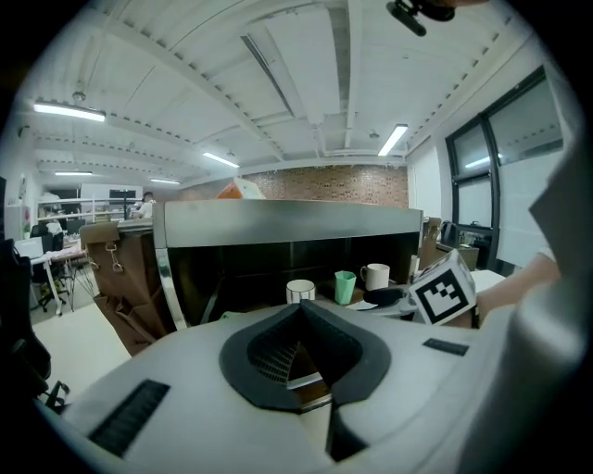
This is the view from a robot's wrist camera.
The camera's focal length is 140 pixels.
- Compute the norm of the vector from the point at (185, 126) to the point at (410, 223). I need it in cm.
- ~364cm
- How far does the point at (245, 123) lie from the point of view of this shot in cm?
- ~203cm
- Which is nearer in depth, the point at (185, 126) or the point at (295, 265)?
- The point at (295, 265)
